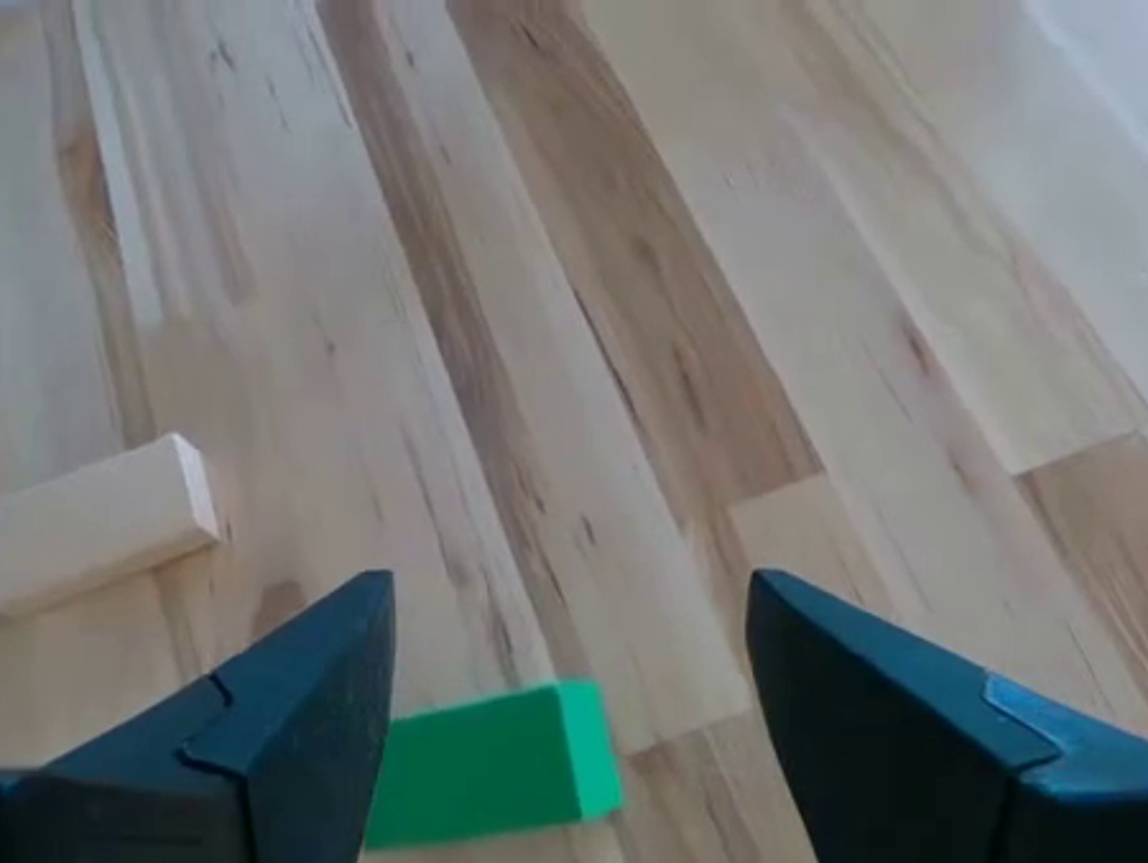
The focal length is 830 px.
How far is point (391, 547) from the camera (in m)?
0.23
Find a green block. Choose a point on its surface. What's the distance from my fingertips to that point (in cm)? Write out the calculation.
Where the fingertips would meet: pixel (585, 602), depth: about 10.9 cm
Green block: pixel (485, 762), depth: about 19.2 cm
Forward = object depth - fingertip depth = 19.2 - 10.9 = 8.3 cm
Right of the fingertips: about -1.5 cm
Down from the fingertips: about 5.2 cm
Straight-line distance = sqrt(forward^2 + right^2 + down^2) = sqrt(8.3^2 + (-1.5)^2 + 5.2^2) = 9.9 cm
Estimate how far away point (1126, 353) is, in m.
0.23
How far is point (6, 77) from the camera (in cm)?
30.6
